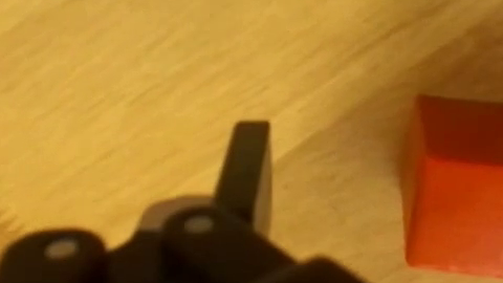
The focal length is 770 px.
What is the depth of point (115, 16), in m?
0.188
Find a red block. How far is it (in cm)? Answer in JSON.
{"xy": [491, 167], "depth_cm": 15.8}
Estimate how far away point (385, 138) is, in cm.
19.4
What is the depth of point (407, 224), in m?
0.168
